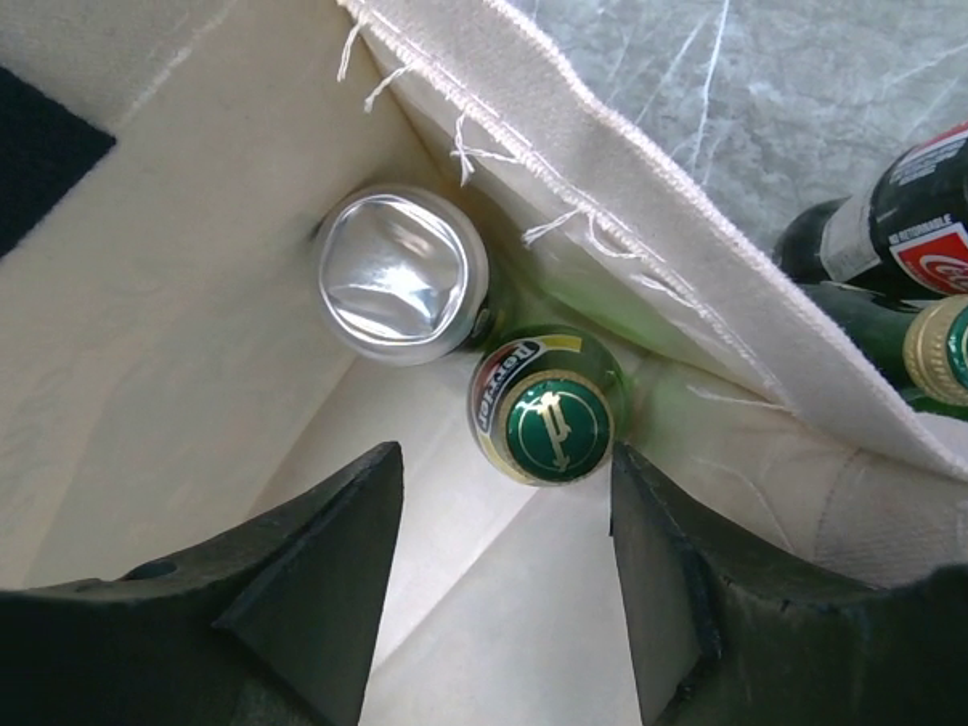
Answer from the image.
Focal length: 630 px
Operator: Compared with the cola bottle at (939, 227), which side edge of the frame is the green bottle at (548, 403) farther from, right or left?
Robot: Right.
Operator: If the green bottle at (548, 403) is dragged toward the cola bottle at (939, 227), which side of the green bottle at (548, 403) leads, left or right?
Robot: Right.
